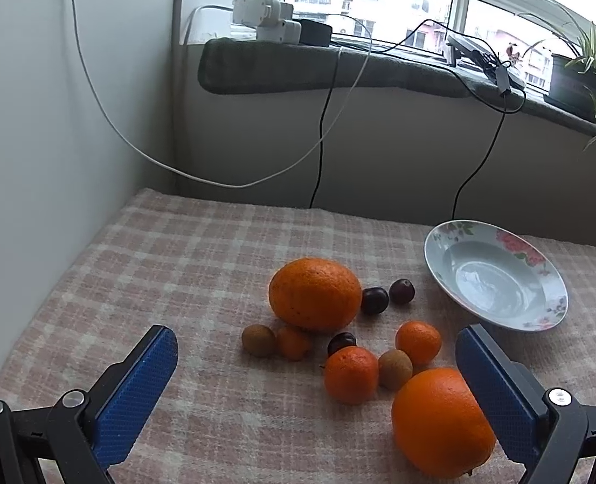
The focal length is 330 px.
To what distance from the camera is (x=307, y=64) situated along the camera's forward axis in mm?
435

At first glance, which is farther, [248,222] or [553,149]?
[553,149]

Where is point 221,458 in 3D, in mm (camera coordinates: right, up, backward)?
(-50, -138, -174)

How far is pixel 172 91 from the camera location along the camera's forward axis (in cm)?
47.8

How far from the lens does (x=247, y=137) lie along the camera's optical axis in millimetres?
506

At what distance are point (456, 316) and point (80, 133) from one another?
424mm

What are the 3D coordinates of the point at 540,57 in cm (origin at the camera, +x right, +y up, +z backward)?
(98.3, 75.5, -92.7)

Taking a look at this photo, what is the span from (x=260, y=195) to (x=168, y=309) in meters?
0.316

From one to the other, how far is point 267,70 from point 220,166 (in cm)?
17.9

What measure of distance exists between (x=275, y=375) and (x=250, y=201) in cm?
37.7

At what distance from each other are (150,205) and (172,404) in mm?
272

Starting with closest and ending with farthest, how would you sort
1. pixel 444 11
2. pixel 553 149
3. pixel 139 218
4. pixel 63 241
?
pixel 63 241 < pixel 139 218 < pixel 553 149 < pixel 444 11

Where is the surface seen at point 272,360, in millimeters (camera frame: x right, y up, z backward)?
(-20, -91, -244)

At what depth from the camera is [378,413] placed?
8.22 inches

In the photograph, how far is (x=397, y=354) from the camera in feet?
0.748

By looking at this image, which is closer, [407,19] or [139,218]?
[139,218]

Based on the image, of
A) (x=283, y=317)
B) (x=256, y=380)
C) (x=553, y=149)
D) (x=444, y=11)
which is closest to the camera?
(x=256, y=380)

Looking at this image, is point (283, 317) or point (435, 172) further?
point (435, 172)

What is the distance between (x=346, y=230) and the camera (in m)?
0.392

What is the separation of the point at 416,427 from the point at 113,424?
160 millimetres

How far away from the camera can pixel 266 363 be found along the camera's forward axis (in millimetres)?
241

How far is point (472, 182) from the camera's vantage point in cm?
50.7

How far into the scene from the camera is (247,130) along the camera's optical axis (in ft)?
1.643
